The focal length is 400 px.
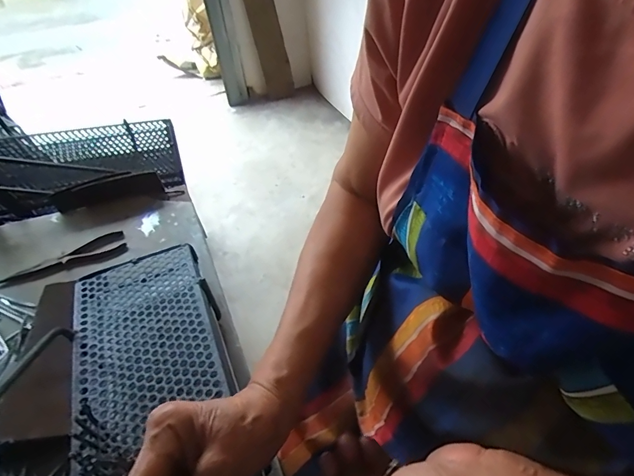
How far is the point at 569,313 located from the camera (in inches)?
6.27

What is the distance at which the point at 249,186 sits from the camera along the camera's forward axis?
5.692 feet

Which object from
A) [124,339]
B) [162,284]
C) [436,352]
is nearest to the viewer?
[436,352]

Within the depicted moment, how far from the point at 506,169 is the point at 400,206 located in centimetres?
8.9

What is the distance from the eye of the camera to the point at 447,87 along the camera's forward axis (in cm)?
21.8

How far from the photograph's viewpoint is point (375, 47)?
0.25 metres

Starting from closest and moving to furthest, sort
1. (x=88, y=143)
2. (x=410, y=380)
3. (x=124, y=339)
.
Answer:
(x=410, y=380), (x=124, y=339), (x=88, y=143)

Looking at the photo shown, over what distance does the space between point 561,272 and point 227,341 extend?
0.45 m

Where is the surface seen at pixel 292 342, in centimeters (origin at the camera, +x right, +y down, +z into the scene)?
(-1.9, 8.1, 31.2)

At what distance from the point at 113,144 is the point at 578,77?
0.93 meters

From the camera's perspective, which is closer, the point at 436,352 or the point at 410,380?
the point at 436,352

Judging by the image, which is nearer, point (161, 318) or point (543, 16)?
point (543, 16)

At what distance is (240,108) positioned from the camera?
2397 millimetres

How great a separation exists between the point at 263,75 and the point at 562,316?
2.53 metres

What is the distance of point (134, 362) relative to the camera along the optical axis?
445 millimetres

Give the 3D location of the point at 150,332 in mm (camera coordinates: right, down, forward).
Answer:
(-190, 108, 470)

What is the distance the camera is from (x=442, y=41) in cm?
20.4

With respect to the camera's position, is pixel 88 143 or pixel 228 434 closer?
pixel 228 434

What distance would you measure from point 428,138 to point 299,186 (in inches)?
57.39

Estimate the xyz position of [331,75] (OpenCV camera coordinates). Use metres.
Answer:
(0.077, -0.803, 1.959)

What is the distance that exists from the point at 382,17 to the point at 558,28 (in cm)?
11.8

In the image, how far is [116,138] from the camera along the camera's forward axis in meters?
0.89

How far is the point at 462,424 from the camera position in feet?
0.89
